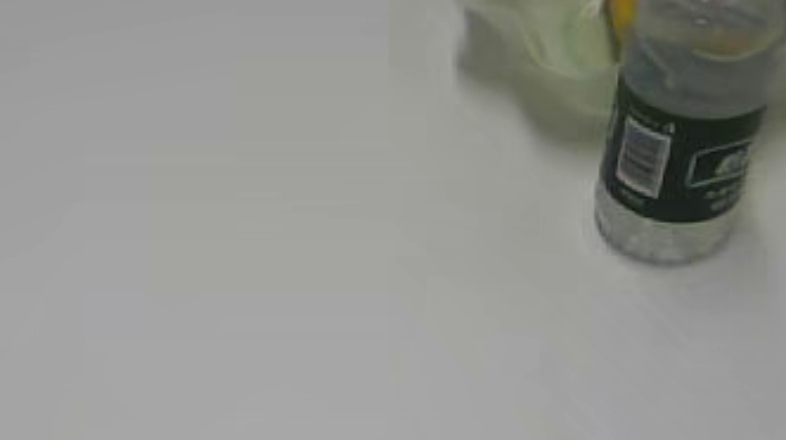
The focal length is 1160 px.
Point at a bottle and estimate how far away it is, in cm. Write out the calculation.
Pixel: (711, 27)
Opposite edges: (634, 24), (777, 66)
Apparent span = sqrt((777 - 634)**2 + (66 - 24)**2) = 149 px
True span ~ 5.3 cm
Distance from the camera = focal length * true span / apparent span = 1160 * 5.3 / 149 = 41.3 cm
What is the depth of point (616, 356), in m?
0.453
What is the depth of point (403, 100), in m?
0.563
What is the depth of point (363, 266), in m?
0.487
